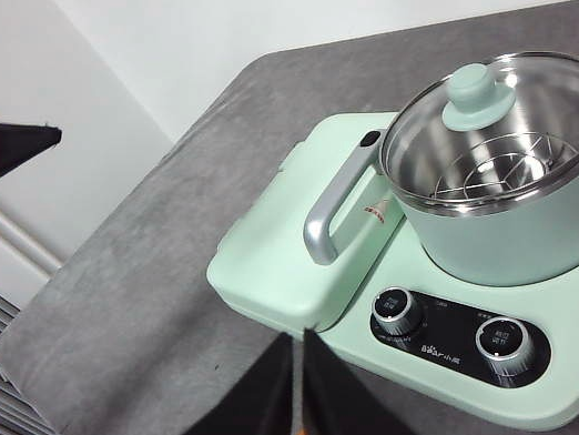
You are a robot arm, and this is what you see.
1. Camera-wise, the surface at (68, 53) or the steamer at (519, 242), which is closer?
The steamer at (519, 242).
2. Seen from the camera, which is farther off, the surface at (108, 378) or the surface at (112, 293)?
The surface at (112, 293).
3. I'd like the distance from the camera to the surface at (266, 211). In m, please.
Approx. 0.543 meters.
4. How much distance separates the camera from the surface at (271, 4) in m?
Approx. 1.022 meters.
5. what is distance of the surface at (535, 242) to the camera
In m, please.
Approx. 0.331 meters.
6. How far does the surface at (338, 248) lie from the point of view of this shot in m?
Approx. 0.433 meters.
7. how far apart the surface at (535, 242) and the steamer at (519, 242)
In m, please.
Approx. 0.010 meters.
